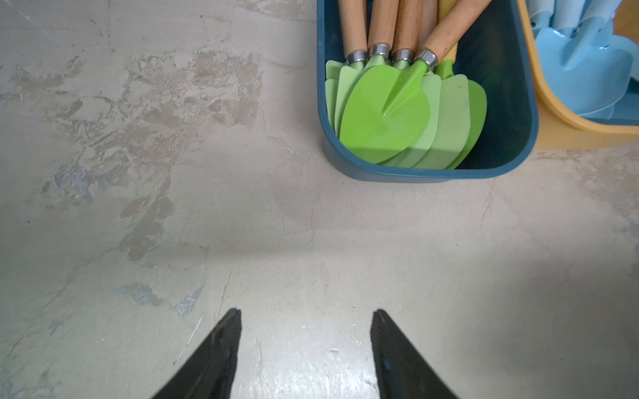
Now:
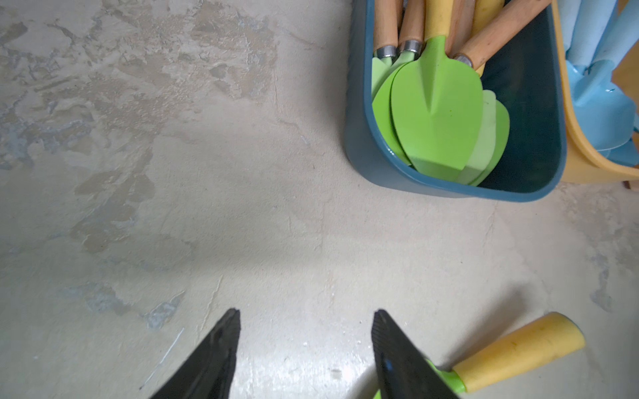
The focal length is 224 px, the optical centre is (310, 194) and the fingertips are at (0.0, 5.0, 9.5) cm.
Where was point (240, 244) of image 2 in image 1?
[242, 244]
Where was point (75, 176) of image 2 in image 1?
[119, 204]
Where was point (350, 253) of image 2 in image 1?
[339, 244]
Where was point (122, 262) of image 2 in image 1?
[155, 265]
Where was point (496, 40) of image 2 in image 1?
[455, 29]
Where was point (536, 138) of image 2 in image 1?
[511, 112]
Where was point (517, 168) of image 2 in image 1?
[498, 143]
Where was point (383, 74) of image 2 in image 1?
[354, 79]
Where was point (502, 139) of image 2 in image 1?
[478, 119]
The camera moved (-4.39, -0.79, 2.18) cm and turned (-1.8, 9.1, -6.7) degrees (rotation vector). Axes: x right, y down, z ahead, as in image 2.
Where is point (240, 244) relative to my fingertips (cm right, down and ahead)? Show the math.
Same point in image 1: (242, 244)
Lens distortion: small
Corrected for the turn = (242, 244) rotated by (1.8, -9.1, 6.7) degrees = (196, 229)
Shift in x = 196 - 240 = -44 px
Pixels from centre = 196 - 310 = -114 px
Depth = (focal length * move right - pixels from centre * move ahead) / shift = (224 * (-4.39) - (-114) * 2.18) / (-44) = (-983.36 - (-248.52)) / (-44) = -734.84 / (-44) = 16.7 cm
Right of the camera: about -5.2 cm
Down from the camera: about 3.5 cm
Offset = (right, down, depth) - fingertips = (-5.2, 3.5, 16.7) - (0.0, 5.0, 9.5) = (-5.2, -1.5, 7.2) cm
Is that point where the fingertips would close? no
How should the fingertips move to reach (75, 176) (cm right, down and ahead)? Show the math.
Same point in image 1: (119, 204)
Lens distortion: small
Corrected for the turn = (119, 204) rotated by (1.8, -9.1, 6.7) degrees = (48, 170)
Shift in x = 48 - 75 = -27 px
Pixels from centre = 48 - 310 = -262 px
Depth = (focal length * move right - pixels from centre * move ahead) / shift = (224 * (-4.39) - (-262) * 2.18) / (-27) = (-983.36 - (-571.16)) / (-27) = -412.2 / (-27) = 15.3 cm
Right of the camera = (x - centre x) * depth / focal length = (75 - 310) * 15.3 / 224 = -16.1 cm
Down from the camera = (y - centre y) * depth / focal length = (176 - 194) * 15.3 / 224 = -1.2 cm
Offset = (right, down, depth) - fingertips = (-16.1, -1.2, 15.3) - (0.0, 5.0, 9.5) = (-16.1, -6.2, 5.8) cm
Is that point where the fingertips would close? no
